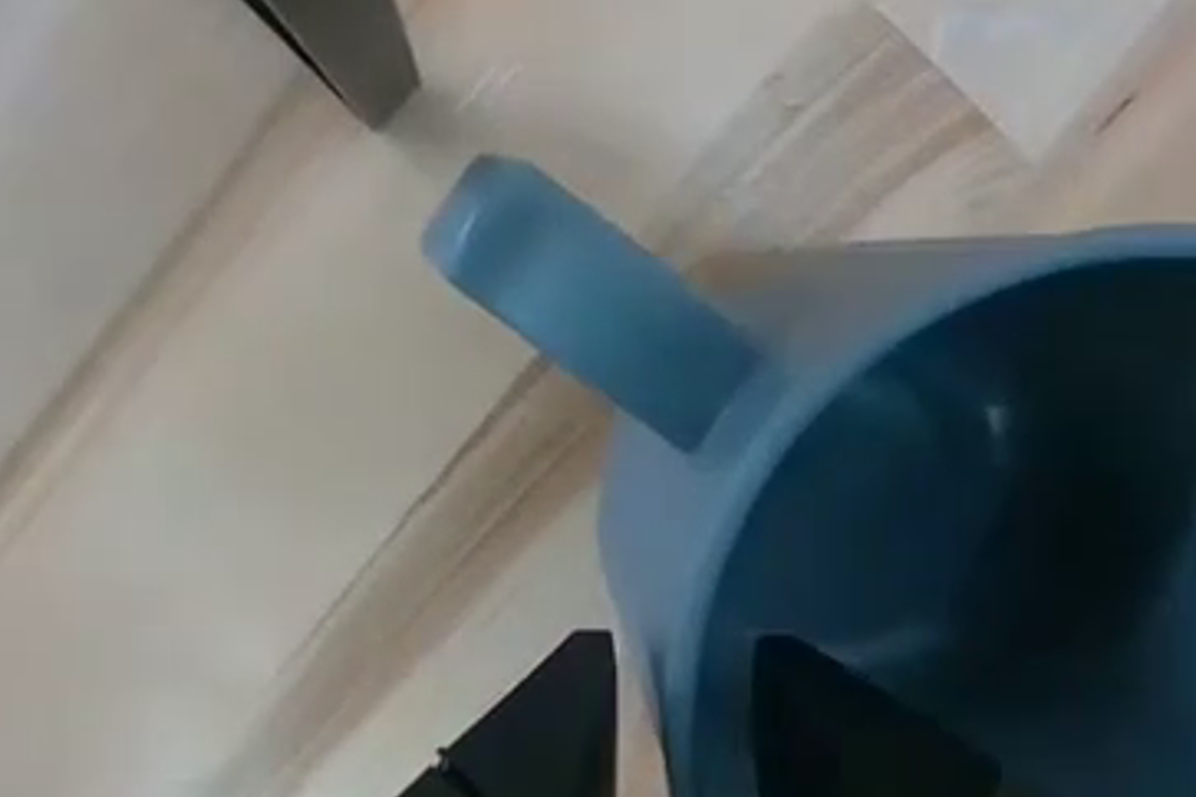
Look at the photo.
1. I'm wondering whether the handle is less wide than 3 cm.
yes
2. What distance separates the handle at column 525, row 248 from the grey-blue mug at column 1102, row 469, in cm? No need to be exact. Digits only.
10
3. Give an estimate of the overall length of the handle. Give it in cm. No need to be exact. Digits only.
3
